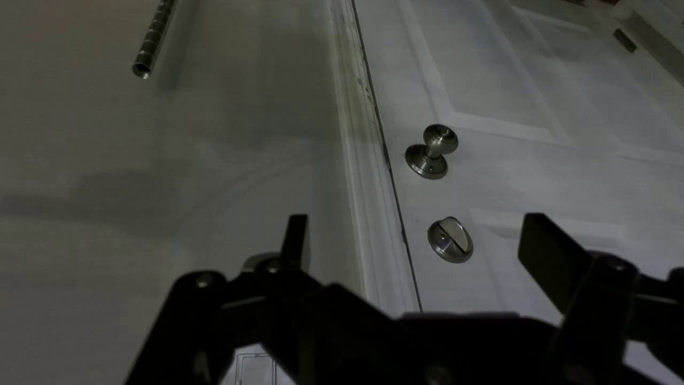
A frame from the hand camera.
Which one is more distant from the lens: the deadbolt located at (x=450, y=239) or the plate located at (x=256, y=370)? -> Looks like the deadbolt.
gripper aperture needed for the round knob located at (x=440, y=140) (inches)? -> 1.8 in, roughly.
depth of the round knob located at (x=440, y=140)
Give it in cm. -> Maybe 55.8 cm.
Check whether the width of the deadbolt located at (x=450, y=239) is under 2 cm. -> No.
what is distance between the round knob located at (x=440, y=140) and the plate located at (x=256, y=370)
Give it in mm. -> Just about 381 mm.
